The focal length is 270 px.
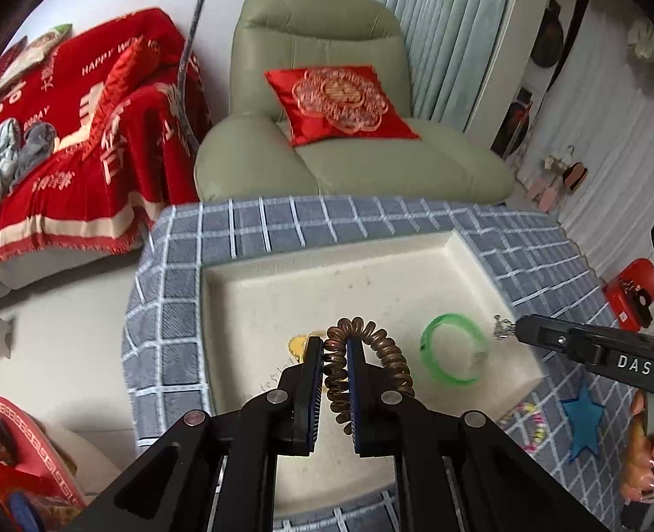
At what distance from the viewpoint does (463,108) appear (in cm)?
92.9

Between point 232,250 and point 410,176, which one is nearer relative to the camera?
point 232,250

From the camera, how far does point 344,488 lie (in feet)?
0.49

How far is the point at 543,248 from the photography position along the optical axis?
385 millimetres

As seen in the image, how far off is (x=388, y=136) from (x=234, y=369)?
0.77m

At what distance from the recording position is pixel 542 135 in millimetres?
1554

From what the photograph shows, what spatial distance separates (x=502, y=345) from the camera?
245 millimetres

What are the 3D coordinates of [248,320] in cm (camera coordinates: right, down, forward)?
(-7.0, 4.8, 22.9)

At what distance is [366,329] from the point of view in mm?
132

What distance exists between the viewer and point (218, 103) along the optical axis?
3.756 ft

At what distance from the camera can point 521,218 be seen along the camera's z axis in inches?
17.11

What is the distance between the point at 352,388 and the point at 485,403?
20.8cm

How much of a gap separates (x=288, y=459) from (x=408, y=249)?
0.25m

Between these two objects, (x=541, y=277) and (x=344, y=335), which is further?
(x=541, y=277)

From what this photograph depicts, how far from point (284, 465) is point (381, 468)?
2.94 inches

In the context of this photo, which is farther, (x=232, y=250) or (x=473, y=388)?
(x=232, y=250)

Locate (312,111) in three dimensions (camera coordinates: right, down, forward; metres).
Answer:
(-0.046, -0.451, 0.692)
